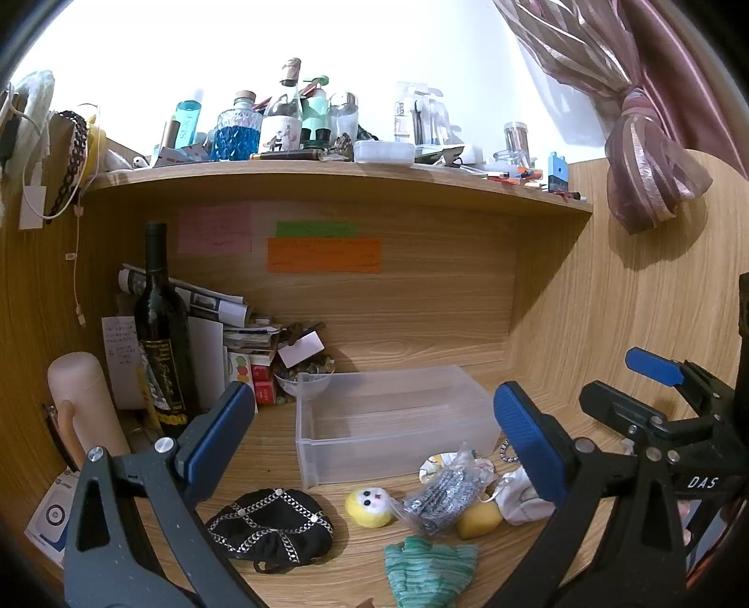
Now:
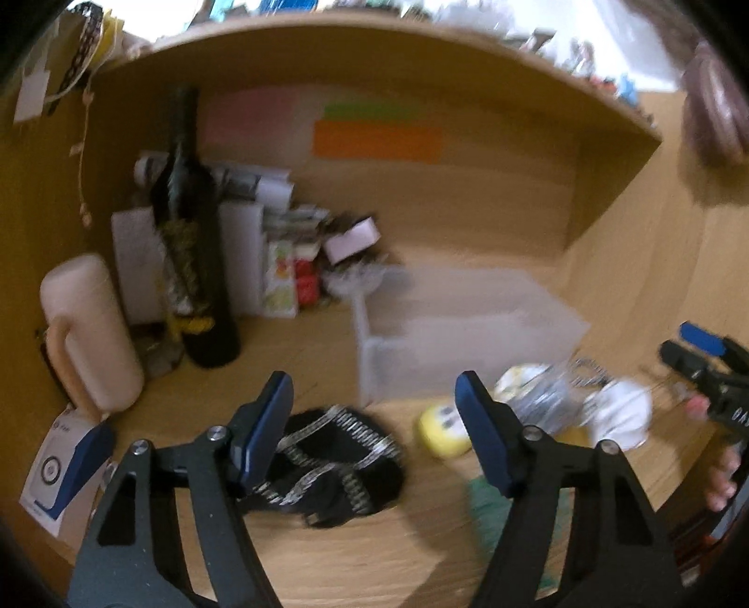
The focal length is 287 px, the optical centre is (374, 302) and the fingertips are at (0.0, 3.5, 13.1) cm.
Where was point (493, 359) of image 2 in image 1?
[419, 448]
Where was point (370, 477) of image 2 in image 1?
[305, 538]
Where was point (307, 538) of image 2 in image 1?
[257, 581]
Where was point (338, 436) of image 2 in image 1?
[282, 510]
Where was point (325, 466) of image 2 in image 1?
[270, 529]
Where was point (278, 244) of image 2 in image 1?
[238, 354]
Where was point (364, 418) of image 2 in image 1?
[306, 496]
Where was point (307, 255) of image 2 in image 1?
[263, 362]
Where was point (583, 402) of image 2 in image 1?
[497, 480]
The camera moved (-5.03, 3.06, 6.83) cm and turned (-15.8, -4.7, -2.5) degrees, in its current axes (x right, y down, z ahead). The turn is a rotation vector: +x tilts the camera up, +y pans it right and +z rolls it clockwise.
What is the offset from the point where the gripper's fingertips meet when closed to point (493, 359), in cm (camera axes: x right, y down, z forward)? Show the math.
Same point in image 1: (419, 448)
Lens distortion: too large to triangulate
Depth ≈ 24.8 cm
Right of the camera ≈ 11.1 cm
Down from the camera ≈ 5.3 cm
Offset = (right, down, depth) − fingertips = (11.1, 5.3, 24.8) − (0.0, 3.5, 13.1) = (11.1, 1.8, 11.7) cm
Would closing now pinch that exact spot? no
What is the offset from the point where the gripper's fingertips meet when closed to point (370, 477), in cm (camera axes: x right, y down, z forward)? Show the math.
Same point in image 1: (305, 538)
Lens distortion: too large to triangulate
Depth ≈ 14.8 cm
Right of the camera ≈ -0.2 cm
Down from the camera ≈ 10.4 cm
Offset = (right, down, depth) − fingertips = (-0.2, 10.4, 14.8) − (0.0, 3.5, 13.1) = (-0.2, 6.9, 1.7) cm
Would closing now pinch that exact spot? no
